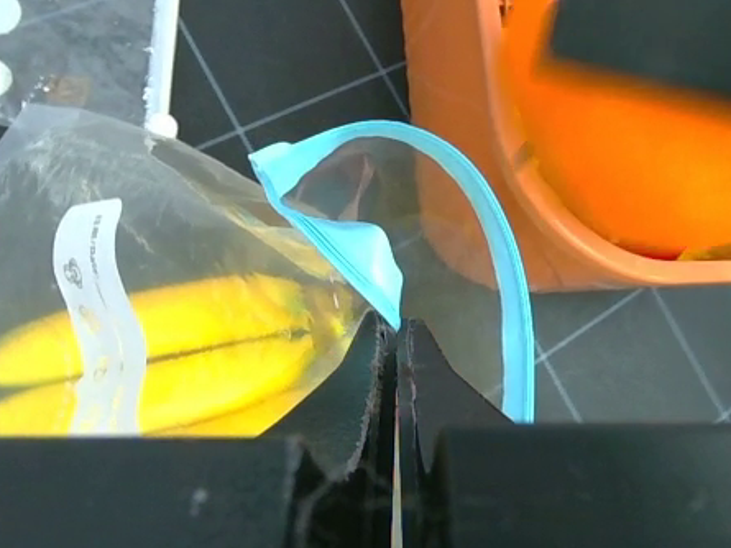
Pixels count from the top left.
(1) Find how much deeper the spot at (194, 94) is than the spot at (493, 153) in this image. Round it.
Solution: 13 centimeters
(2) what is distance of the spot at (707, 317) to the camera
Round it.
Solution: 46 centimeters
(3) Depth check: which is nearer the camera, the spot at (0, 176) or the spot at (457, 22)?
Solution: the spot at (457, 22)
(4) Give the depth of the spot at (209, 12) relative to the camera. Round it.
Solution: 40 centimeters
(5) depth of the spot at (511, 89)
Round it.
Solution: 24 centimeters
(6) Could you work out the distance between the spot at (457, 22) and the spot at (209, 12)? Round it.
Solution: 19 centimeters
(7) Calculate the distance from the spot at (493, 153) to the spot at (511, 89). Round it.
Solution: 3 centimeters
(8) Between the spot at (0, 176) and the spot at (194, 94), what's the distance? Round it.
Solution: 11 centimeters
